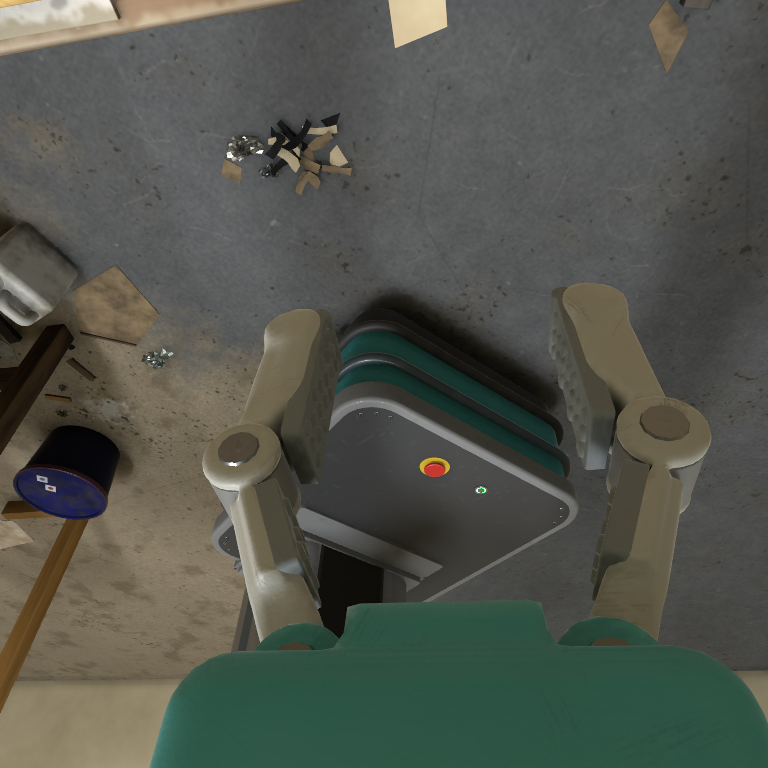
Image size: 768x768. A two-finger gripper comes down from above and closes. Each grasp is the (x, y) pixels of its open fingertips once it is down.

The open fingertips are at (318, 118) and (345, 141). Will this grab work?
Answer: Yes

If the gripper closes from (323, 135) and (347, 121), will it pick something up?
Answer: No

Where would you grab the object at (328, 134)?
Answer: [[320, 120], [343, 141]]

